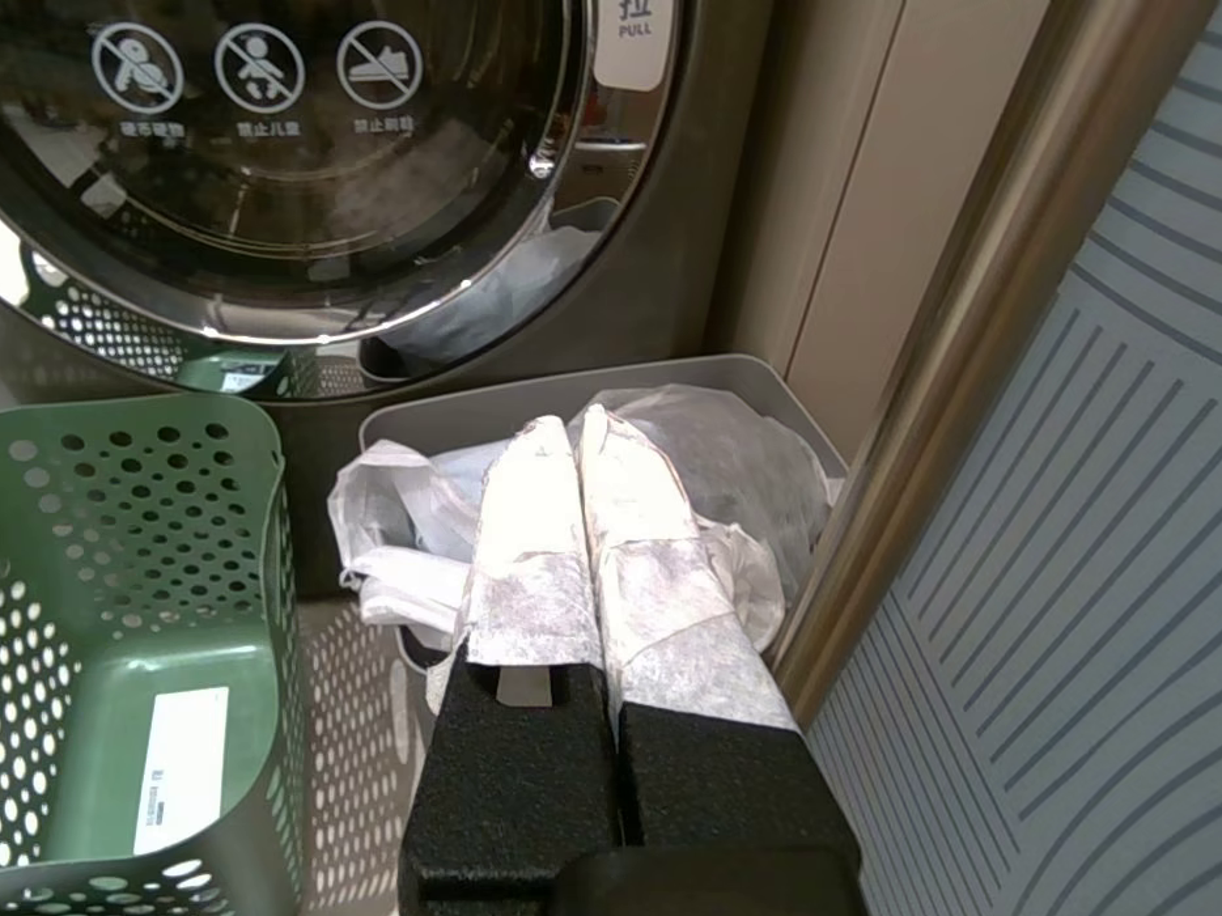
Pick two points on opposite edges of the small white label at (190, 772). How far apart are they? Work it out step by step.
Physical size ≈ 7.6 cm
Endpoints: (144, 765), (222, 777)
Apparent size = √((222 - 144)² + (777 - 765)²) = 79 px
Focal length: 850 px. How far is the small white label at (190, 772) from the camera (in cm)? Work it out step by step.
Distance = focal length · physical size / apparent size = 850 · 7.6 / 79 = 81.8 cm
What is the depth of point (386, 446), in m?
0.583
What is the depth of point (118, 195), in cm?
57.1
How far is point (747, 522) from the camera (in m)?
0.586
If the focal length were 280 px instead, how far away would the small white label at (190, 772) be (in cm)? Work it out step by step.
Distance = focal length · physical size / apparent size = 280 · 7.6 / 79 = 26.9 cm
